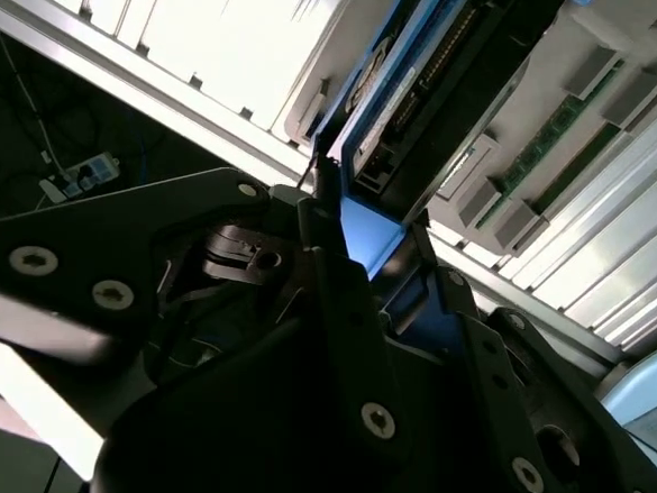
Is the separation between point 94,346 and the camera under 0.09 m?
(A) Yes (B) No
A
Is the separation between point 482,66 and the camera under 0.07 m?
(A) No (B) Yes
A
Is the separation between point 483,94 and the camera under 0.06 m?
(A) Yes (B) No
B
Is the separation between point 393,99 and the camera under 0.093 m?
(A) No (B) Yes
A
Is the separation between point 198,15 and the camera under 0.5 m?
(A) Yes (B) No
A
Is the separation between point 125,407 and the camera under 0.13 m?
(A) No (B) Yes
B
